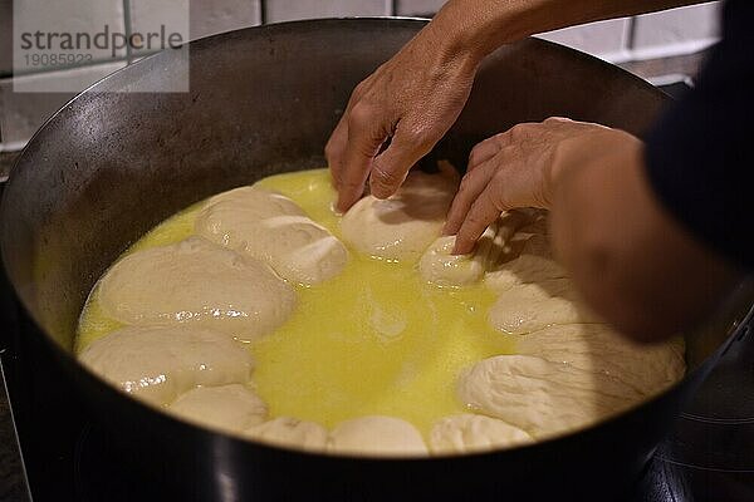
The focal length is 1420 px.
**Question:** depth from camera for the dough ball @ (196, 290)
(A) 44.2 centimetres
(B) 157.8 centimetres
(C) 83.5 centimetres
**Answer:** C

